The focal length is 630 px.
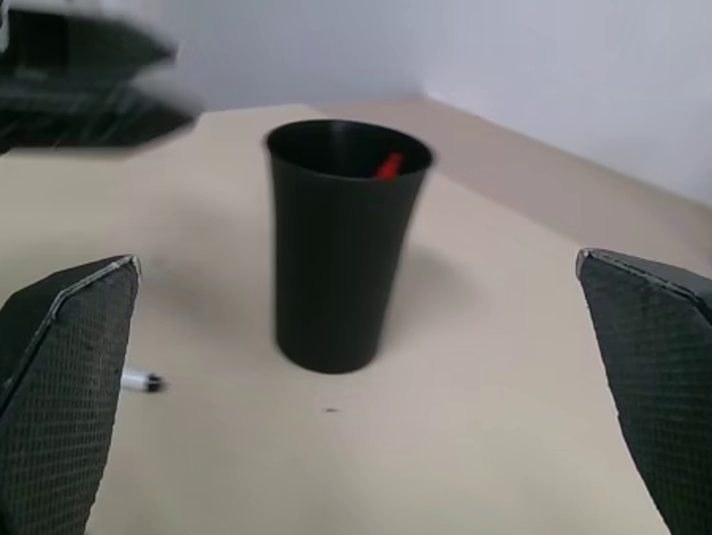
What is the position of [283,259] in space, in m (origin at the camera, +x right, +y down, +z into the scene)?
(-0.034, -0.004, 0.292)

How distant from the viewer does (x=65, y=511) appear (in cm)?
7.0

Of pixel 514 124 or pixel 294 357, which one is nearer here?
pixel 294 357

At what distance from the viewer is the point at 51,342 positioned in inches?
2.63

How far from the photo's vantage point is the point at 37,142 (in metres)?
0.208

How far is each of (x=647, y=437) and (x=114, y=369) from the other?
7.4cm

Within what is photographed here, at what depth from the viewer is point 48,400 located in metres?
0.066

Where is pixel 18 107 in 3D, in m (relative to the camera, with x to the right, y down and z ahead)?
(-0.114, -0.054, 0.198)

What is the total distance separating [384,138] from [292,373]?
0.126m

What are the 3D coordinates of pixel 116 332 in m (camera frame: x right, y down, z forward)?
(-0.036, 0.010, 0.091)

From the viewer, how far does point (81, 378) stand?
0.076 metres

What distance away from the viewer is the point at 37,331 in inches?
2.60

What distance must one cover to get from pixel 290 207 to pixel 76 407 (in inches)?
7.92

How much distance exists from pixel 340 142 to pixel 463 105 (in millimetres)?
517

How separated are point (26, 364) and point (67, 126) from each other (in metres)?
0.167

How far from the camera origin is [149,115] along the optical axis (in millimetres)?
213

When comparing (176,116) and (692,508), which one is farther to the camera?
(176,116)

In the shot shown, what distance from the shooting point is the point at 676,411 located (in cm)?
8.0

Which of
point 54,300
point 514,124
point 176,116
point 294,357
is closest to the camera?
point 54,300

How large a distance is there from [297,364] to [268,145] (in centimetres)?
11.1

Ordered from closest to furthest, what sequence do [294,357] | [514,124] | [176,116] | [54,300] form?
[54,300] → [176,116] → [294,357] → [514,124]

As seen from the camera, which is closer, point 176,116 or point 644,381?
point 644,381

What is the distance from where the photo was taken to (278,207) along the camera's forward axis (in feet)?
0.918
